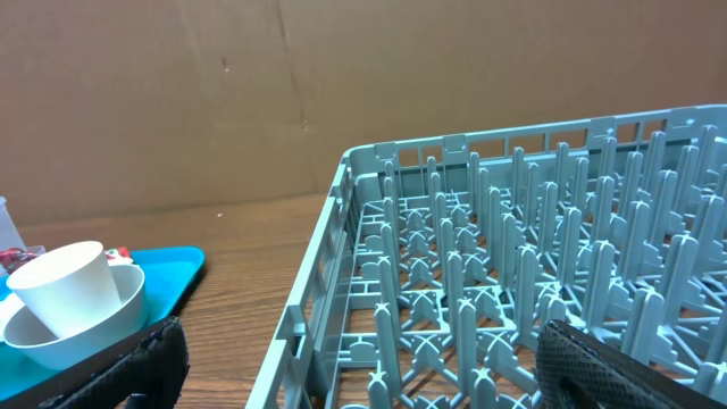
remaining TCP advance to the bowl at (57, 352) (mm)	163
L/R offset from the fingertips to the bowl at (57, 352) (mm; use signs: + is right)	-266
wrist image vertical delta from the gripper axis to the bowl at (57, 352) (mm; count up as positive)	-181
